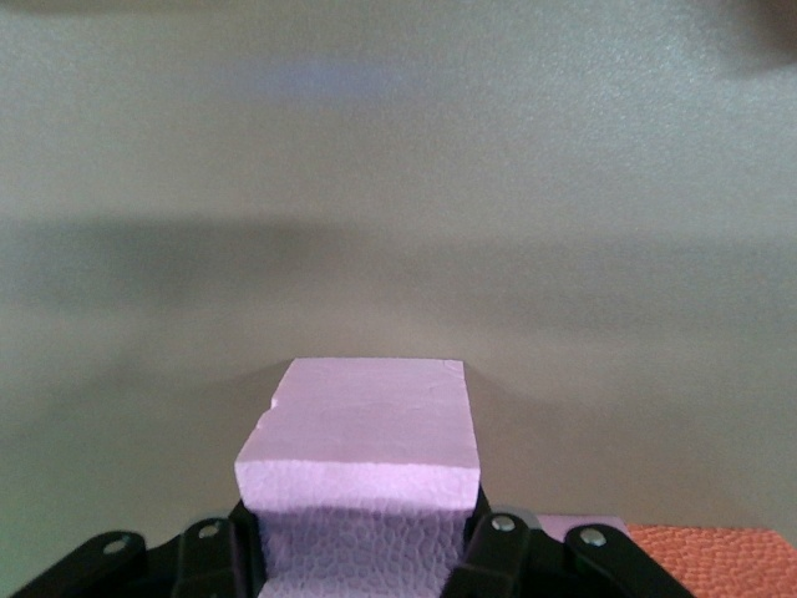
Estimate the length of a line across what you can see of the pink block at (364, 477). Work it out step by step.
Physical size ≈ 5.7 cm
Edge pixels: (237, 477), (478, 477)
Size in pixels = 478 - 237 = 241 px
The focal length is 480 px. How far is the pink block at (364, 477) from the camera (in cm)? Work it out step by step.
Depth = focal length · physical size / size in pixels = 480 · 5.7 / 241 = 11.4 cm
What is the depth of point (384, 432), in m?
0.124
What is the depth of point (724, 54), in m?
0.141
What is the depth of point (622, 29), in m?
0.141
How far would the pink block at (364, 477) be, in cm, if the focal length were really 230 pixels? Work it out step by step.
Depth = focal length · physical size / size in pixels = 230 · 5.7 / 241 = 5.4 cm
